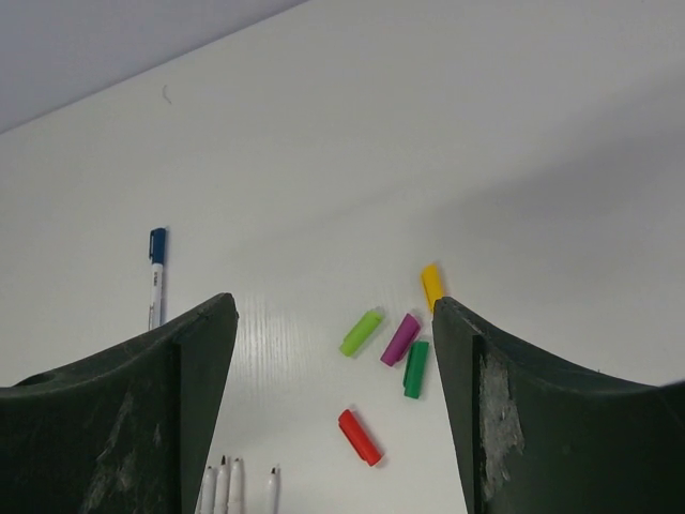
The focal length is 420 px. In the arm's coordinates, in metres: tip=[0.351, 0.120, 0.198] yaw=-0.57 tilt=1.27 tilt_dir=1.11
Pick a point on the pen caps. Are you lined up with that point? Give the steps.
Pen caps: at (401, 338)
Where the gripper would land if lowered straight down: (435, 362)
Offset right in the picture: about -0.022 m
Offset up in the picture: about 0.018 m
Picture right, in the arm's axes = (cos(yaw), sin(yaw)) = (cos(-0.57), sin(-0.57)) = (0.842, -0.540)
Picture up, in the arm's axes = (-sin(yaw), cos(yaw)) = (0.540, 0.842)
Move = offset right * picture right + offset up * picture up = -0.022 * (0.842, -0.540) + 0.018 * (0.540, 0.842) = (-0.009, 0.027) m
Target = tip + move = (0.351, 0.120) + (-0.009, 0.027) = (0.342, 0.147) m
Length of the move = sqrt((-0.009)^2 + 0.027^2) = 0.028 m
Lined up (within 0.02 m)? 0.028 >= 0.02, so no
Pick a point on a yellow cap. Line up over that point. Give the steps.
Yellow cap: at (430, 285)
Where the gripper would land if lowered straight down: (435, 362)
Offset right in the picture: about 0.002 m
Offset up in the picture: about 0.057 m
Picture right, in the arm's axes = (cos(yaw), sin(yaw)) = (cos(-0.57), sin(-0.57)) = (0.842, -0.540)
Picture up, in the arm's axes = (-sin(yaw), cos(yaw)) = (0.540, 0.842)
Move = offset right * picture right + offset up * picture up = 0.002 * (0.842, -0.540) + 0.057 * (0.540, 0.842) = (0.032, 0.047) m
Target = tip + move = (0.351, 0.120) + (0.032, 0.047) = (0.383, 0.167) m
Length of the move = sqrt(0.032^2 + 0.047^2) = 0.057 m
Lined up to begin with (within 0.02 m)? 0.057 >= 0.02, so no
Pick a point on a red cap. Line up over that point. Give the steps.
Red cap: at (361, 437)
Where the gripper would land if lowered straight down: (435, 362)
Offset right in the picture: about -0.056 m
Offset up in the picture: about -0.051 m
Picture right, in the arm's axes = (cos(yaw), sin(yaw)) = (cos(-0.57), sin(-0.57)) = (0.842, -0.540)
Picture up, in the arm's axes = (-sin(yaw), cos(yaw)) = (0.540, 0.842)
Move = offset right * picture right + offset up * picture up = -0.056 * (0.842, -0.540) + (-0.051) * (0.540, 0.842) = (-0.075, -0.013) m
Target = tip + move = (0.351, 0.120) + (-0.075, -0.013) = (0.276, 0.107) m
Length of the move = sqrt((-0.075)^2 + (-0.013)^2) = 0.076 m
Lined up to begin with (within 0.02 m)? 0.076 >= 0.02, so no
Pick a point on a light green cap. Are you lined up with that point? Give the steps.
Light green cap: at (363, 333)
Where the gripper would land if lowered straight down: (435, 362)
Offset right in the picture: about -0.053 m
Offset up in the picture: about 0.025 m
Picture right, in the arm's axes = (cos(yaw), sin(yaw)) = (cos(-0.57), sin(-0.57)) = (0.842, -0.540)
Picture up, in the arm's axes = (-sin(yaw), cos(yaw)) = (0.540, 0.842)
Move = offset right * picture right + offset up * picture up = -0.053 * (0.842, -0.540) + 0.025 * (0.540, 0.842) = (-0.031, 0.050) m
Target = tip + move = (0.351, 0.120) + (-0.031, 0.050) = (0.320, 0.170) m
Length of the move = sqrt((-0.031)^2 + 0.050^2) = 0.059 m
Lined up (within 0.02 m)? 0.059 >= 0.02, so no
